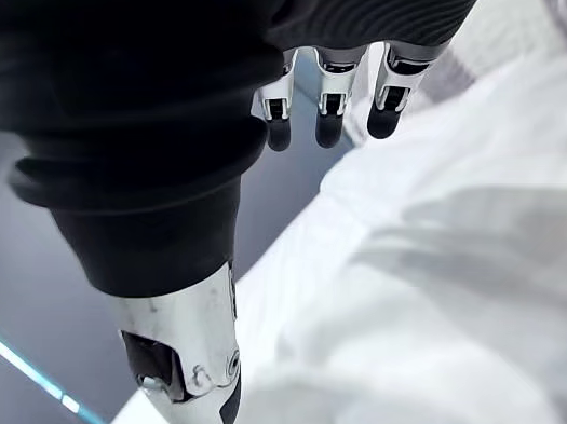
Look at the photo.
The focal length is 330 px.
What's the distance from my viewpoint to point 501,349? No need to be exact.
Looks like 13 centimetres.
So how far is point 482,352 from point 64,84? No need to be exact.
They're about 17 centimetres apart.
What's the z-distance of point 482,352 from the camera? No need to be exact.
Close to 14 centimetres.
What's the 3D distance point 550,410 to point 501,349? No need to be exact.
3 centimetres
